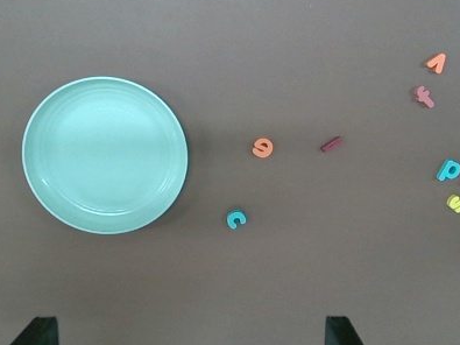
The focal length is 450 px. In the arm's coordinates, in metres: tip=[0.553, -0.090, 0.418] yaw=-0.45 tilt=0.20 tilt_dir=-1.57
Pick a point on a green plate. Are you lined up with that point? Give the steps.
Green plate: at (105, 156)
Where the gripper would land: (182, 115)
Error right in the image ~ -0.099 m
Error up in the image ~ -0.048 m
Image right, in the arm's axes = (cos(yaw), sin(yaw)) = (cos(-0.45), sin(-0.45)) = (0.900, -0.435)
Image up, in the arm's axes = (-sin(yaw), cos(yaw)) = (0.435, 0.900)
Move = error right * image right + error up * image up = -0.099 * (0.900, -0.435) + (-0.048) * (0.435, 0.900) = (-0.110, 0.000) m
Goal = tip + move = (0.553, -0.090) + (-0.110, 0.000) = (0.443, -0.090) m
Length of the move = sqrt((-0.110)**2 + 0.000**2) = 0.110 m
Lined up (within 0.02 m)? 0.110 >= 0.02, so no
